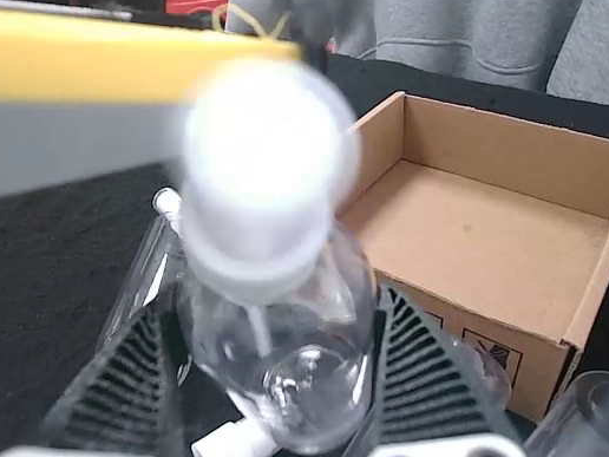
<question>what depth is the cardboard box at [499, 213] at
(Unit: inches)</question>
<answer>13</answer>
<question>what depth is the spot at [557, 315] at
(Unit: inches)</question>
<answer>11</answer>
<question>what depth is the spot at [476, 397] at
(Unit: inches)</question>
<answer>4</answer>
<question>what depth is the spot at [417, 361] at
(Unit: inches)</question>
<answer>4</answer>
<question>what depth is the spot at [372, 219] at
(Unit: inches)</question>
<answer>13</answer>
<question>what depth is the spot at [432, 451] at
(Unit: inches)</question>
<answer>3</answer>
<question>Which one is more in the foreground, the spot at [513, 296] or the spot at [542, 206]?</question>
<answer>spot at [513, 296]</answer>
